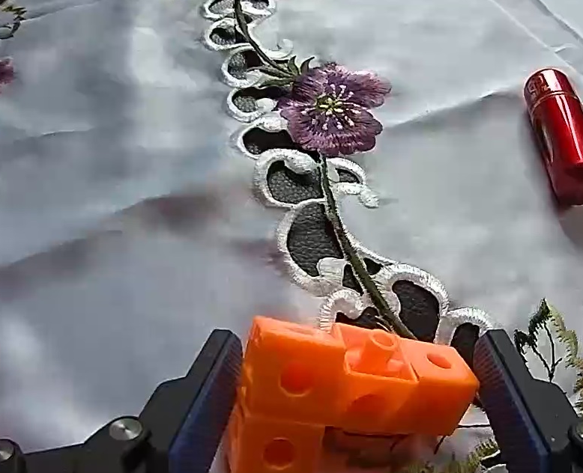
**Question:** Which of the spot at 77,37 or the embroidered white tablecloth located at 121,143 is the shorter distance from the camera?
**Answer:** the embroidered white tablecloth located at 121,143

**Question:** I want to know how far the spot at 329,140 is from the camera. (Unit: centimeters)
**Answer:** about 18.0 centimeters

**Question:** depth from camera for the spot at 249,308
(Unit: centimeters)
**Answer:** about 14.0 centimeters

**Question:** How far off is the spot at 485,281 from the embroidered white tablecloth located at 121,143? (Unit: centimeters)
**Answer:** about 14.7 centimeters

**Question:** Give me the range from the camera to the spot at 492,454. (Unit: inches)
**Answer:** about 4.5 inches

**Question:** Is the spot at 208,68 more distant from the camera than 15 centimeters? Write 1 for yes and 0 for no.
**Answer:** 1

